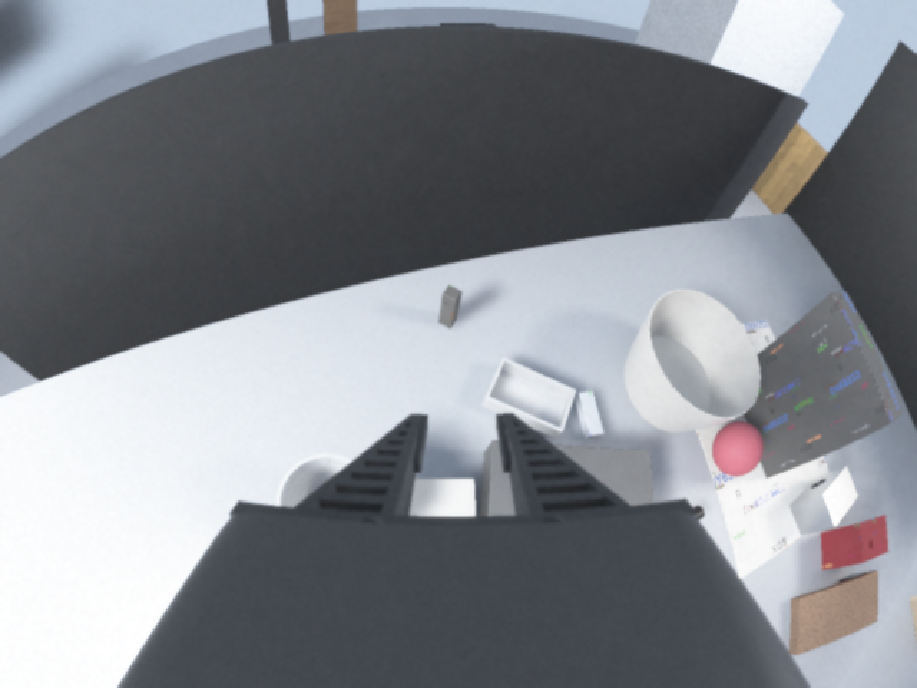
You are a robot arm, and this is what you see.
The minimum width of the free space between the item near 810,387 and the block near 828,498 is 5.2 centimeters.
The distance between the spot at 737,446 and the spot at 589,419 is 19.0 centimeters.
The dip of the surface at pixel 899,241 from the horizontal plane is 90 degrees.
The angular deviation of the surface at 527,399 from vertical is 90 degrees.
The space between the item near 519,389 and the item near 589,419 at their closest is 0.7 centimeters.
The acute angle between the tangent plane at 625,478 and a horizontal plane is 0 degrees.
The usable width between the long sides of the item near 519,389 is 4.9 centimeters.
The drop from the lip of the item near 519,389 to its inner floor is 2.1 centimeters.
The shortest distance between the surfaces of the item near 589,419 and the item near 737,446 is 15.4 centimeters.
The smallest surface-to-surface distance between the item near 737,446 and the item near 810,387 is 4.0 centimeters.
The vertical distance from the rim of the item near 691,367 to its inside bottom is 8.8 centimeters.
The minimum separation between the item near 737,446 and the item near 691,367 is 1.2 centimeters.
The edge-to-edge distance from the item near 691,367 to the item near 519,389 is 7.5 centimeters.
